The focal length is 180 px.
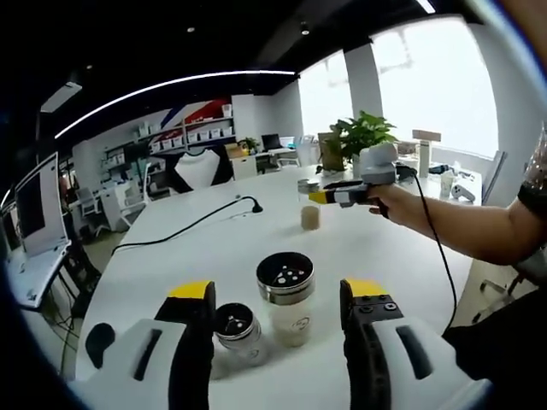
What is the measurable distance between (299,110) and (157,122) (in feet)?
13.270

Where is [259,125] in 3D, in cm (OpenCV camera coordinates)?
(-59.2, -231.8, 502.2)

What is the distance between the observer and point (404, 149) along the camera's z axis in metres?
1.534

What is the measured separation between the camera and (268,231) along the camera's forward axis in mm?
476

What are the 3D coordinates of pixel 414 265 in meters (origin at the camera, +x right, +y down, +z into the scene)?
(0.265, 0.122, 0.264)

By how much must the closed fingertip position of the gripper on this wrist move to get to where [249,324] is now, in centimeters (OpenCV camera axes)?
(-2.4, 5.9, 1.0)

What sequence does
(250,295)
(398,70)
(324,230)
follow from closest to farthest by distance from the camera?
1. (250,295)
2. (324,230)
3. (398,70)

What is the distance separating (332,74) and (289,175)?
9.907 ft

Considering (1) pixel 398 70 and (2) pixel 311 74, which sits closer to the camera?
(1) pixel 398 70

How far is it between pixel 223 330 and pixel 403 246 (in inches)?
15.29

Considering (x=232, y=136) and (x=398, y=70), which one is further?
(x=232, y=136)

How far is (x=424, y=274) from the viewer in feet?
0.765

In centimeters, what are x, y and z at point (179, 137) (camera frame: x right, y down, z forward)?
(-276.7, -184.7, 422.3)

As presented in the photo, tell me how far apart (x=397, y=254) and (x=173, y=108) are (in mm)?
5788

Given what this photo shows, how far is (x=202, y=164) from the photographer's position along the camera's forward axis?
3.767ft

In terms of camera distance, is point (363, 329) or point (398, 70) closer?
point (363, 329)

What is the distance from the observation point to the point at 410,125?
1787 mm

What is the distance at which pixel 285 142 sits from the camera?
3597 millimetres

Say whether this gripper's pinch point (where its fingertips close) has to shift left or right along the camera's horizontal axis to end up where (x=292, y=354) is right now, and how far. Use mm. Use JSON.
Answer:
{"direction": "right", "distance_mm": 19}

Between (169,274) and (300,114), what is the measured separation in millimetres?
4551

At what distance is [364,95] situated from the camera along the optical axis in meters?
2.268

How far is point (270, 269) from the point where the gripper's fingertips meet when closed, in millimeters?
35

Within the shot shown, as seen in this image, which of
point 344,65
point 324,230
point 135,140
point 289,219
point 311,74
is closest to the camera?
point 324,230

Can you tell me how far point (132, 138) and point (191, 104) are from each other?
2.012 metres

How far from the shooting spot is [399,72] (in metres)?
1.563

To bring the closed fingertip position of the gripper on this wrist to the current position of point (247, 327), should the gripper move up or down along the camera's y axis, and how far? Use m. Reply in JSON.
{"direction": "down", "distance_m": 0.060}

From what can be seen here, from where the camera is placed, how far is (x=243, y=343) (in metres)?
0.127
